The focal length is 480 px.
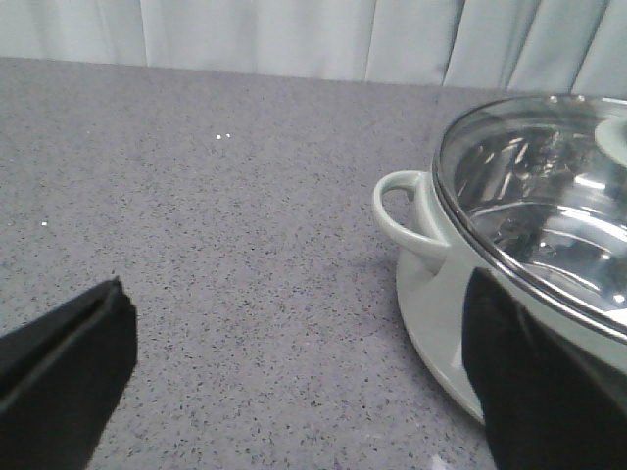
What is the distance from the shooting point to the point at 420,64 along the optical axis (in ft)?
2.307

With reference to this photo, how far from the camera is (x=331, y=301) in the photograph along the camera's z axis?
0.390 meters

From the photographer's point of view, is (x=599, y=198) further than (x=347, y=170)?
No

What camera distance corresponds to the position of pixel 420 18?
659 mm

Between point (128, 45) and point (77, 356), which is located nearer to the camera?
point (77, 356)

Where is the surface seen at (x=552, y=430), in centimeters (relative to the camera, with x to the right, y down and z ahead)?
(3.7, 3.4, 7.5)

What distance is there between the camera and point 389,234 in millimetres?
281

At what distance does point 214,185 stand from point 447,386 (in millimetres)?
305

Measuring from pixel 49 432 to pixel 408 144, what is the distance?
0.549m

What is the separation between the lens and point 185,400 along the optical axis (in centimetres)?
32.0

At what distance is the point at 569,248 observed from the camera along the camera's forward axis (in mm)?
398

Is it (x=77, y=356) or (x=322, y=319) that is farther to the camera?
(x=322, y=319)

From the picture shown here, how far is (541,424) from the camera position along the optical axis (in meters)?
0.078

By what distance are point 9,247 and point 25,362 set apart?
415mm

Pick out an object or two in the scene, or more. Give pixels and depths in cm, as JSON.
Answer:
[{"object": "pot", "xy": [442, 284], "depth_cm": 28.4}]

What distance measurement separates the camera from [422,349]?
314mm

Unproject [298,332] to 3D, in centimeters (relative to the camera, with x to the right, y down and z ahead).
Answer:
(-1.2, 9.1, 36.5)

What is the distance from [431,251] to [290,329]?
0.469 feet
